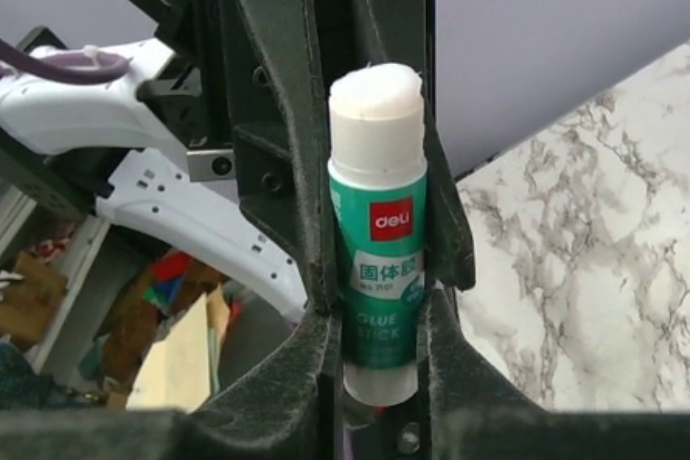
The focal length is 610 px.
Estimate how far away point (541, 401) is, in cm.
8.0
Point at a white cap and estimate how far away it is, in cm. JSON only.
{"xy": [376, 103], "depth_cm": 10.4}
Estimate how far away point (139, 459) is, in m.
0.041
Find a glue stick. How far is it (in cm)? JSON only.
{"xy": [376, 165], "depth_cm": 10.9}
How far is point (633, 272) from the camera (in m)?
0.528
